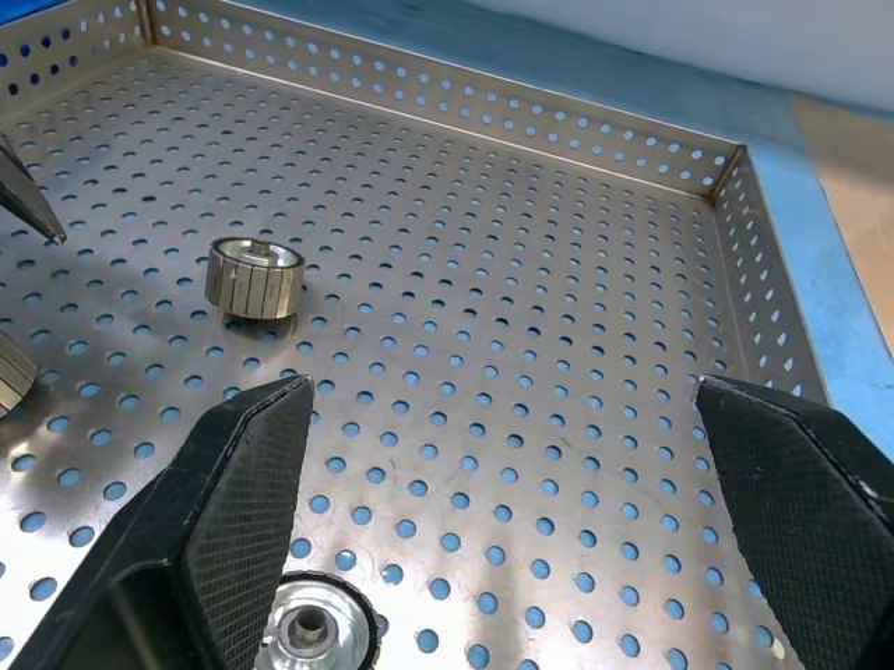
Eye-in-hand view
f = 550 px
What does the metal roller at 256,275 measure across? Report lengths in cm. Just the number.

3.6

For this image, determine the depth of the metal roller at 256,275. Report lengths in cm. Just the number.

21.3

